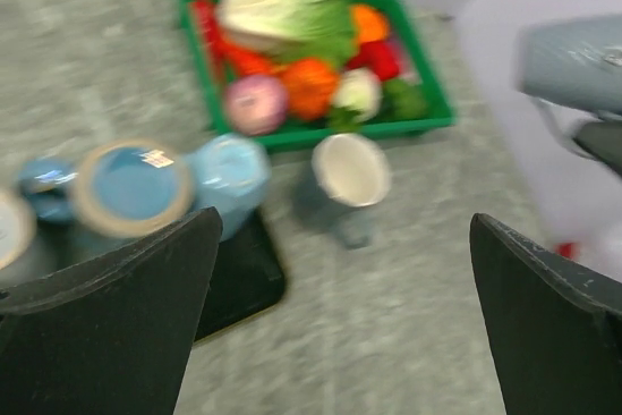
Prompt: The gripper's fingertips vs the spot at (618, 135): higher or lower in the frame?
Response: lower

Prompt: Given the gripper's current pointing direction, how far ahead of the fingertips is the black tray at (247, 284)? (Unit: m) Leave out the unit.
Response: 0.122

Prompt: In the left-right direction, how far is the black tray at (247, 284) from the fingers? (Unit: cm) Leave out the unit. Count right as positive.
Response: -11.7

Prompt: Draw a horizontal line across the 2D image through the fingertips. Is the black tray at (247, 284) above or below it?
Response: below

